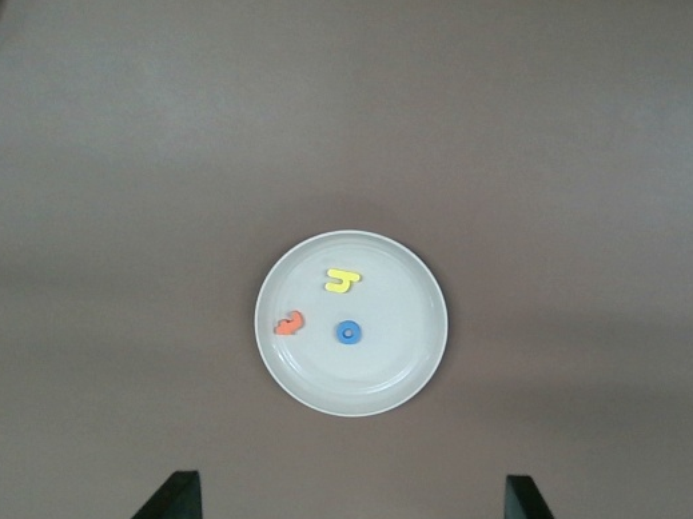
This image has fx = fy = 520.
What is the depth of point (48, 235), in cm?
54.8
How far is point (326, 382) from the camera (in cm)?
56.5
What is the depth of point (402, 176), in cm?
52.5
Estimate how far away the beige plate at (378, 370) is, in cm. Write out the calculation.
Physical size ≈ 20.0 cm
Edges: (254, 323), (447, 323)
Size in the image = 447 - 254 = 193 px
Distance = focal length × physical size / size in the image = 520 × 20.0 / 193 = 53.9 cm
